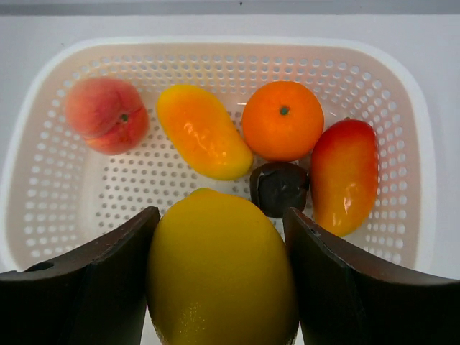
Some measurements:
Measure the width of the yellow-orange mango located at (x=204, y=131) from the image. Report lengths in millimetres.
approx. 62 mm
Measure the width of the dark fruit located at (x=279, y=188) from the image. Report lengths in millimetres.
approx. 51 mm
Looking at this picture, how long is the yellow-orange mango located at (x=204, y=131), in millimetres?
approx. 114 mm
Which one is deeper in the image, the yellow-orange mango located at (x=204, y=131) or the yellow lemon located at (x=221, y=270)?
the yellow-orange mango
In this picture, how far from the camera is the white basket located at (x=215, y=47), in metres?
approx. 0.256 m
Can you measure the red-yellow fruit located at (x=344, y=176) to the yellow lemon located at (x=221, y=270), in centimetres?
approx. 18.6 cm
